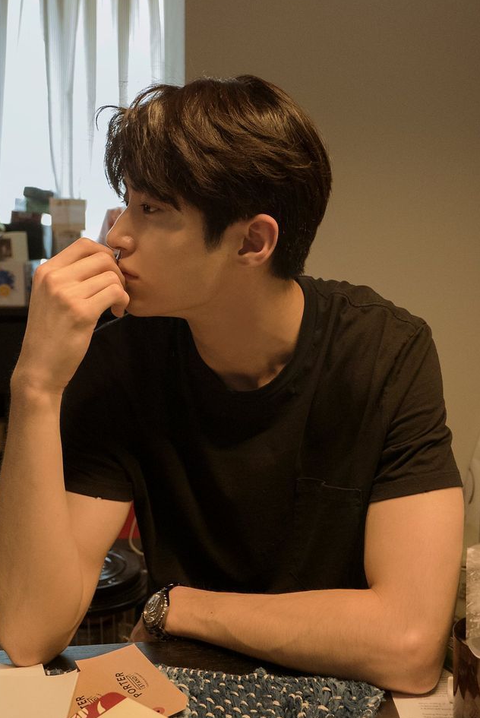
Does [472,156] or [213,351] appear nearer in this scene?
[213,351]

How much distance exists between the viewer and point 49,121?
3.00 meters

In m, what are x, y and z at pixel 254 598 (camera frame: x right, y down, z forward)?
(0.02, 0.33, 1.02)

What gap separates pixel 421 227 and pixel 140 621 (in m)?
1.81

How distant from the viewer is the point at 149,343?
131 centimetres

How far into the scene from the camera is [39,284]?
1073 mm

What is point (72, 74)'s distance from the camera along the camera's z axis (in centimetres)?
298

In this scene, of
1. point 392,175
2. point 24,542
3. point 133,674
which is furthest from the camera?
point 392,175

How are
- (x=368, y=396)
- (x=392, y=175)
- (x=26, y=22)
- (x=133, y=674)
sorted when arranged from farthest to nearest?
(x=26, y=22) → (x=392, y=175) → (x=368, y=396) → (x=133, y=674)

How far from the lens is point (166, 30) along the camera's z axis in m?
2.90

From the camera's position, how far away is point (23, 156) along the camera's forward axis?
3.03 m

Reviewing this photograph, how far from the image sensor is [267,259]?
1.24 meters

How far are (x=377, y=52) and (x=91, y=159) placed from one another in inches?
49.7

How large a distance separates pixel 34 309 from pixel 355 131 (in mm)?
1664

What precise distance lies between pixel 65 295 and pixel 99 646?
1.56ft

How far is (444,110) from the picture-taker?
246cm

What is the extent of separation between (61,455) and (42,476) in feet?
0.13

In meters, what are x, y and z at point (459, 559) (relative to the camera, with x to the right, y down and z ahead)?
(0.31, 0.28, 1.04)

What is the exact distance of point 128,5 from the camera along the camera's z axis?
118 inches

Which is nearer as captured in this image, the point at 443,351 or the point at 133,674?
the point at 133,674

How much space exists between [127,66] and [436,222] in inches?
57.8

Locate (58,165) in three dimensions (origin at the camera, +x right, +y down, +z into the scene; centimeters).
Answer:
(-75, -80, 301)
